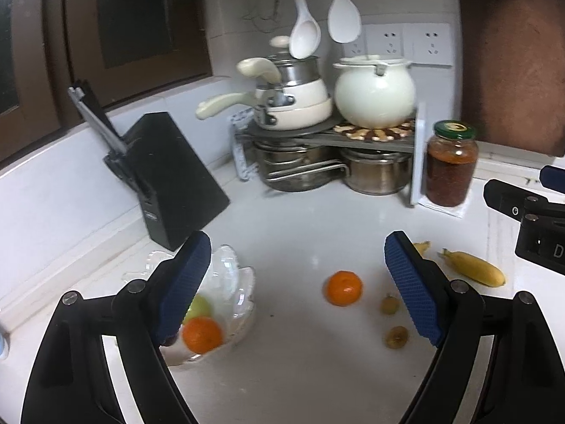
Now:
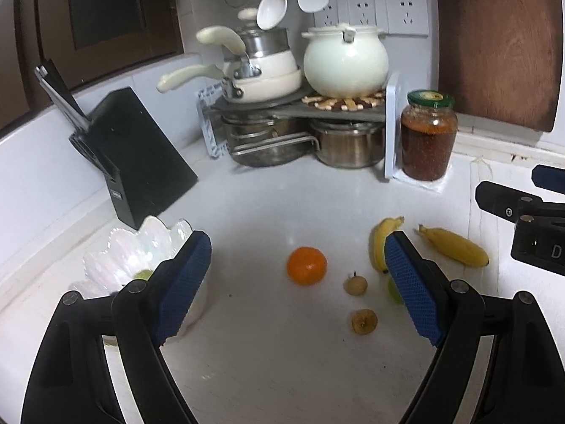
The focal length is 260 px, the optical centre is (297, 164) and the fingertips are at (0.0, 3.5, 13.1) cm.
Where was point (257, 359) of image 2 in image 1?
[298, 373]
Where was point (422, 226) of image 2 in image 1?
[446, 251]
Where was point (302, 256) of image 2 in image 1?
[340, 280]
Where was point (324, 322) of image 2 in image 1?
[360, 339]
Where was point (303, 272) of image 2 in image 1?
[341, 294]
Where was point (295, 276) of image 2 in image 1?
[333, 297]
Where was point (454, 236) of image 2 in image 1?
[474, 259]
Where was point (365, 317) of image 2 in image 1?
[399, 333]
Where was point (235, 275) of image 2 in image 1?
[275, 296]
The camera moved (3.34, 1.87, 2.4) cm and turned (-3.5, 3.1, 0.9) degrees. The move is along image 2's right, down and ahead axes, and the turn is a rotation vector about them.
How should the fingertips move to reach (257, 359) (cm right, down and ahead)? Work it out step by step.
Match in image 1: (298, 373)
Lens distortion: too large to triangulate
Depth by eye ≈ 20.2 cm
Right of the camera ≈ -4.0 cm
Down from the camera ≈ 19.2 cm
Offset = (right, down, depth) - fingertips = (-4.0, 19.2, 20.2) - (0.0, 3.5, 13.1) = (-4.0, 15.7, 7.1) cm
Would the fingertips close on that exact spot? no
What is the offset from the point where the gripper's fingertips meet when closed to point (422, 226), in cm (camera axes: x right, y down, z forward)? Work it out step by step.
Match in image 1: (446, 251)
Lens distortion: too large to triangulate
Depth by eye ≈ 31.1 cm
Right of the camera ≈ 16.6 cm
Down from the camera ≈ 8.3 cm
Offset = (right, down, depth) - fingertips = (16.6, 8.3, 31.1) - (0.0, 3.5, 13.1) = (16.6, 4.8, 18.0) cm
Would the fingertips close on that exact spot? no
